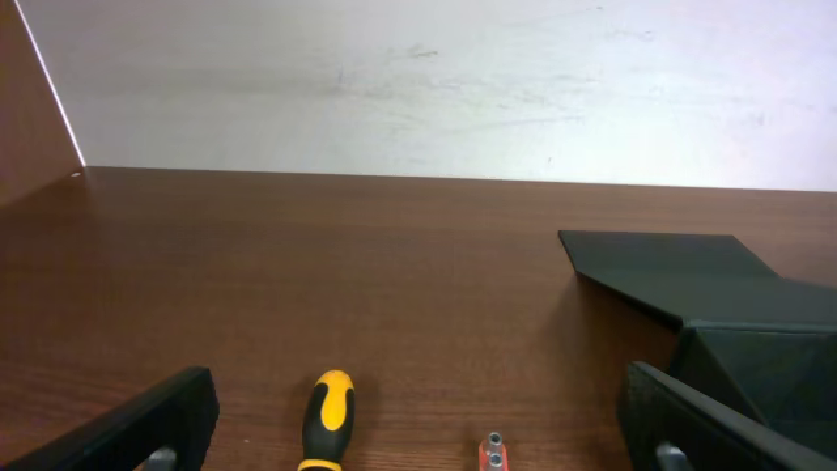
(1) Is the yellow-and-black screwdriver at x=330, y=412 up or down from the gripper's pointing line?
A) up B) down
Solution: B
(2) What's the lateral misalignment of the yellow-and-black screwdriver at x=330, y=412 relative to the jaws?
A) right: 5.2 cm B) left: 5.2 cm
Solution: B
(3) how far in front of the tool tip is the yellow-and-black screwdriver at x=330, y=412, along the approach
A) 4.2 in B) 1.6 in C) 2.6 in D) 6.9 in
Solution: A
